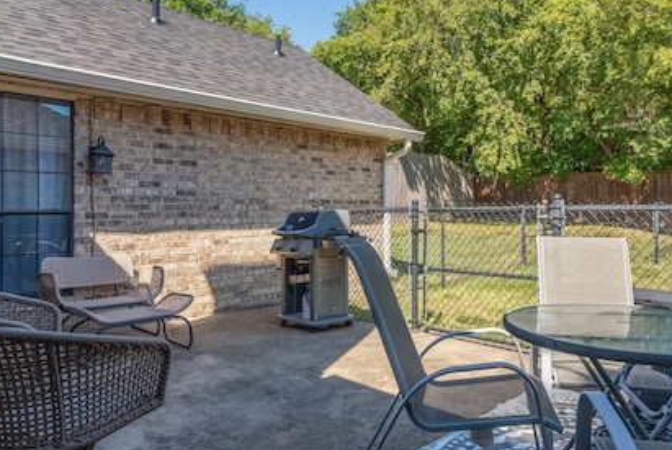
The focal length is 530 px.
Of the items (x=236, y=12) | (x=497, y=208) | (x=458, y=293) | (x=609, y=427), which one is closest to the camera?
(x=609, y=427)

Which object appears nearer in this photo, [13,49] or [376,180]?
[13,49]

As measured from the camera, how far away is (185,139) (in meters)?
6.36

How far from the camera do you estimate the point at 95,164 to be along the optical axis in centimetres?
558

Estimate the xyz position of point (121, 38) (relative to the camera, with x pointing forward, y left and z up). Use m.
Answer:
(6.79, 2.58, 2.29)

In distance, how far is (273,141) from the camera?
720 cm

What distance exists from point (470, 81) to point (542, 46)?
250 cm

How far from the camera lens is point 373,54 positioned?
21056 millimetres

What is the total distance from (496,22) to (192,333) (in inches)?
617

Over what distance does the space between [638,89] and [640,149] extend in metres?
1.72

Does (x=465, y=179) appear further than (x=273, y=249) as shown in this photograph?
Yes

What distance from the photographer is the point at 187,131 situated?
251 inches

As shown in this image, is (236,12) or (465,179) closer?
(465,179)

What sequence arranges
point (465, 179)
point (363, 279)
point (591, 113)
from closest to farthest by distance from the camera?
point (363, 279) < point (591, 113) < point (465, 179)

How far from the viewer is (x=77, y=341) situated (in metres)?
1.93

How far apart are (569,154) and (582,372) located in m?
16.1

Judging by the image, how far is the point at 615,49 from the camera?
14404mm

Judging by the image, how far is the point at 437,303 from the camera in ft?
23.1

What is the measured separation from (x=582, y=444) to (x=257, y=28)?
1150 inches

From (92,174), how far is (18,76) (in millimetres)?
1095

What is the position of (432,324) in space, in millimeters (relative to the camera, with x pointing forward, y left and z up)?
(5765, -1074, -1090)

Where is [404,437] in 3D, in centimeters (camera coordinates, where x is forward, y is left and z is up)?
(310, -41, -123)

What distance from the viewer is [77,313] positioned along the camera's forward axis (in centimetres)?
487
